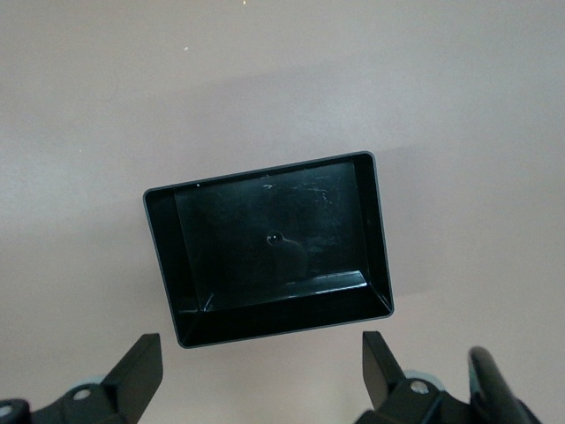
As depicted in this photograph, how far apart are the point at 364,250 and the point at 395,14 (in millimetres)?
372

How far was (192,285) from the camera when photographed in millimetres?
581

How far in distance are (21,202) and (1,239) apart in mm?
78

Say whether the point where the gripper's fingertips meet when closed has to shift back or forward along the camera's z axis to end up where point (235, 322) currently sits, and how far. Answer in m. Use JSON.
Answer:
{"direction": "forward", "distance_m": 0.377}

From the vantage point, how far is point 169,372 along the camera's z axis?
62.4 centimetres

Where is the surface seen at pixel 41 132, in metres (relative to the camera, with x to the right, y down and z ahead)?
(-0.400, -0.134, 0.556)

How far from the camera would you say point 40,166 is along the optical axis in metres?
0.565

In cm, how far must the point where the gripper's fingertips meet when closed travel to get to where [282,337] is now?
47.4

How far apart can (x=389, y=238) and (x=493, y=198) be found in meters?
0.181

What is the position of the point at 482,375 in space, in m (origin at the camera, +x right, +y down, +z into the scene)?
(0.068, 0.056, 0.116)

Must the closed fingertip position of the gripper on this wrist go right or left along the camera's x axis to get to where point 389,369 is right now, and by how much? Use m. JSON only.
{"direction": "right", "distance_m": 0.047}

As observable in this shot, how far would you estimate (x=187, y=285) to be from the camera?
0.562 m

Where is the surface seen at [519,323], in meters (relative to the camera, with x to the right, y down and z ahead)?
(0.414, 0.195, 0.597)

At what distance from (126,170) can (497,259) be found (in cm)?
64.3

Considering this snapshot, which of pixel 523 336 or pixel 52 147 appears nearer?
pixel 52 147

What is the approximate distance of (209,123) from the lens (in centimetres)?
54.9

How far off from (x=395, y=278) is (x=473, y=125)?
0.917ft

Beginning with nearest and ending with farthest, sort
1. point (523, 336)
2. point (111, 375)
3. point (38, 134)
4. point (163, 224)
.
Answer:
point (111, 375) → point (163, 224) → point (38, 134) → point (523, 336)

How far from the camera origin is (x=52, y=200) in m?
0.574

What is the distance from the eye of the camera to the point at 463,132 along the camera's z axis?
0.545 m

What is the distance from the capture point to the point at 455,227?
57.1 centimetres

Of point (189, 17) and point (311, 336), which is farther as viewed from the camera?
point (311, 336)

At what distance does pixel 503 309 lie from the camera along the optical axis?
593mm

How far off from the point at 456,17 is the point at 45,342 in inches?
34.86

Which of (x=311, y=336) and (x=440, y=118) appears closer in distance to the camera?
(x=440, y=118)

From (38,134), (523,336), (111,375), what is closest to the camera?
(111,375)

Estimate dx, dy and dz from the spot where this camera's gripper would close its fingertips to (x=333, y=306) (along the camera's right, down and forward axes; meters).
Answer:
(0.087, 0.086, 0.370)
